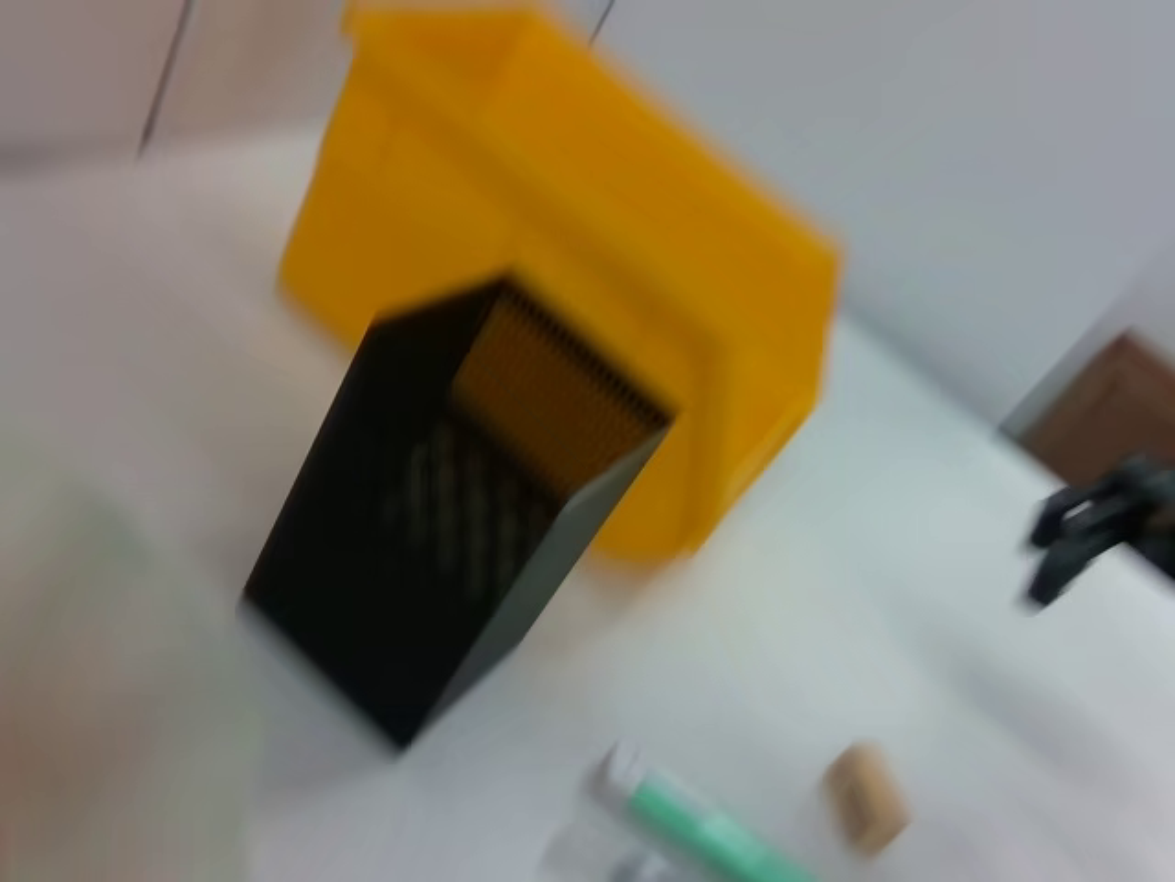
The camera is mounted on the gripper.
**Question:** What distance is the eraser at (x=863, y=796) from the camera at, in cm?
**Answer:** approximately 43.2 centimetres

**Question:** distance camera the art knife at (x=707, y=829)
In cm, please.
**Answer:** approximately 40.8 centimetres

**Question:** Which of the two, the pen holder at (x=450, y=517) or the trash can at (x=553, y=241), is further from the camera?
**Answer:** the trash can

